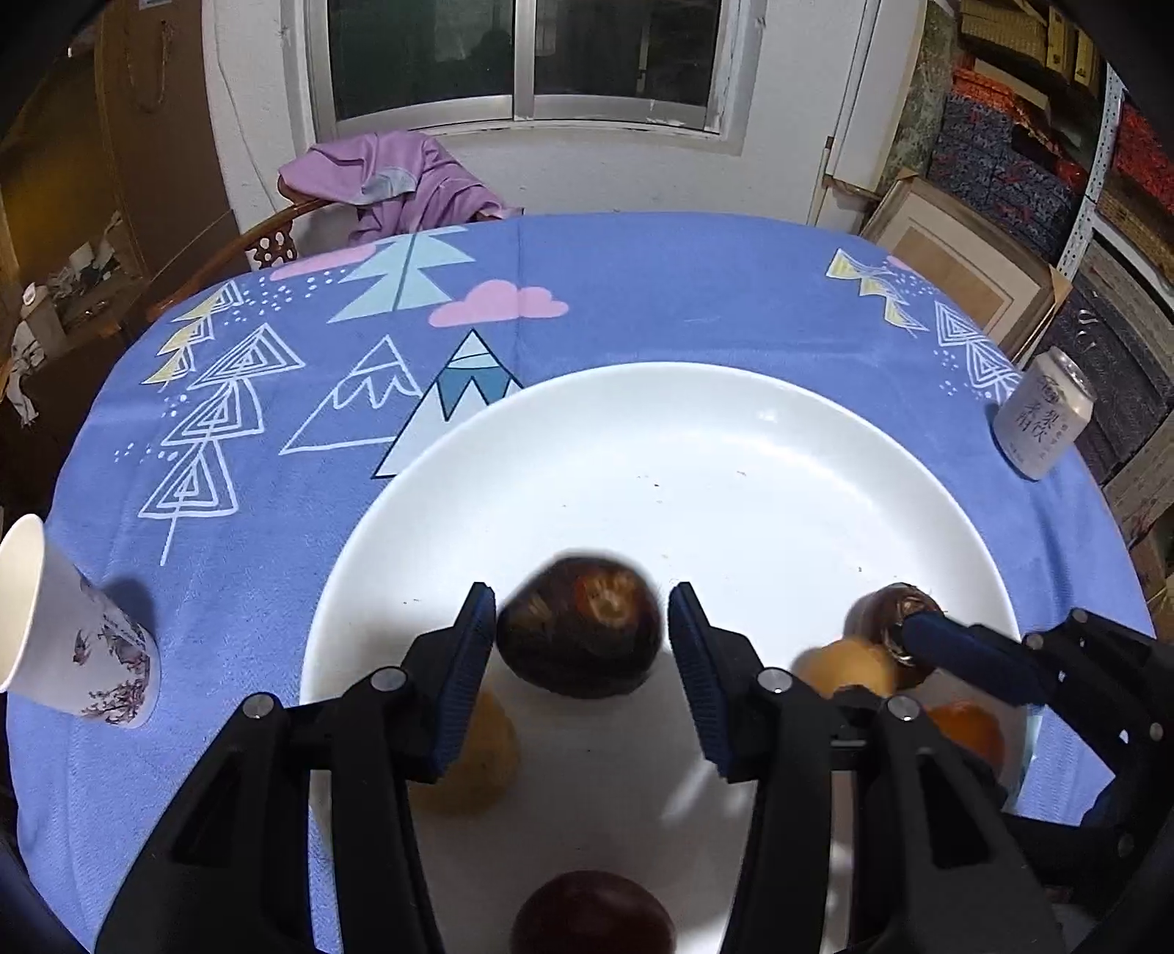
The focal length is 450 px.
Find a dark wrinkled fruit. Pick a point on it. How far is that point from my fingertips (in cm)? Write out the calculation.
Where the fingertips would meet: pixel (579, 601), depth ≈ 13.1 cm
Dark wrinkled fruit: pixel (580, 630), depth ≈ 12.1 cm
Ahead = object depth − fingertip depth = 12.1 − 13.1 = -1.0 cm
Right of the fingertips ≈ 0.0 cm
Down from the fingertips ≈ 0.6 cm
Total distance = √(ahead² + right² + down²) = √((-1.0)² + 0.0² + 0.6²) = 1.2 cm
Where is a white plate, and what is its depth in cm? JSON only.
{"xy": [743, 485], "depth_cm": 18.2}
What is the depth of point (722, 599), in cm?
15.4
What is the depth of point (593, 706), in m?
0.130
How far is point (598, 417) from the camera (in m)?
0.179
